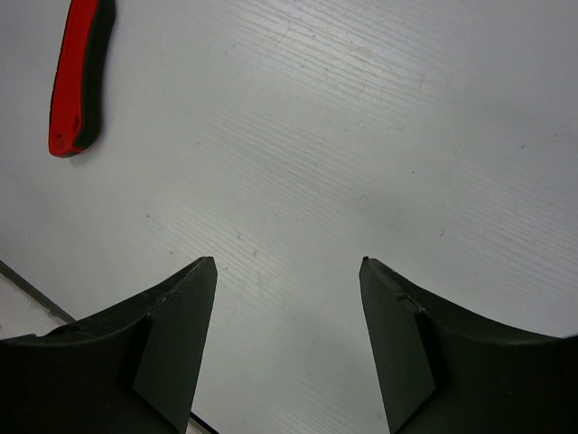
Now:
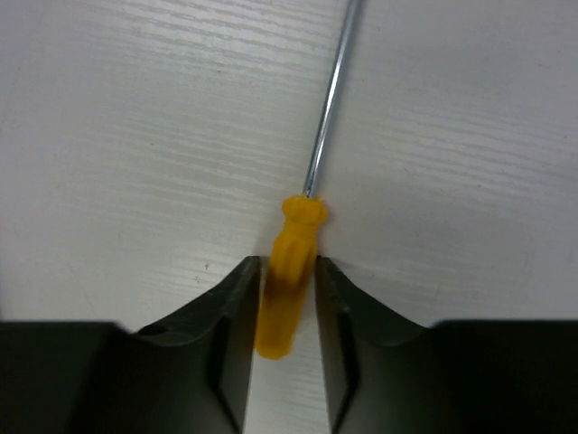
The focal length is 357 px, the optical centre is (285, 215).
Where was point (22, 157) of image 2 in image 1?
out of view
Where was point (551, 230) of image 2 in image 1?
[441, 60]
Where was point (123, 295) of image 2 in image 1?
[181, 55]
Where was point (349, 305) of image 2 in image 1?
on the gripper
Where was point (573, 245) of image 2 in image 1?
[453, 73]
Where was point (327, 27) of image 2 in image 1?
out of view
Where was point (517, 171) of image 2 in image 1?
[428, 17]
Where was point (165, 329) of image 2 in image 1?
on the gripper
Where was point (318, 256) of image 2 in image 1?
on the gripper
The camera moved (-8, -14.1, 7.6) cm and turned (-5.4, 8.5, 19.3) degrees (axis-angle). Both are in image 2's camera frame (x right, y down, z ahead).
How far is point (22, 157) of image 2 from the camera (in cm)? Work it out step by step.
In image 1: out of view, so can't triangulate
Depth ≈ 15.2 cm
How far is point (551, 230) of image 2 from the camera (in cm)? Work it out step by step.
In image 1: (441, 60)
Lens distortion: small
Corrected for the turn = (441, 60) rotated by (5.4, -8.5, -19.3) degrees = (324, -9)
Shift in y = -9 - 230 = -239 px
Pixels from centre = -9 - 215 = -224 px
Depth = (focal length · move down - pixels from centre · move ahead) / shift = (357 · (-14.1) - (-224) · 7.6) / (-239) = (-5033.7 - (-1702.4)) / (-239) = -3331.3 / (-239) = 13.9 cm
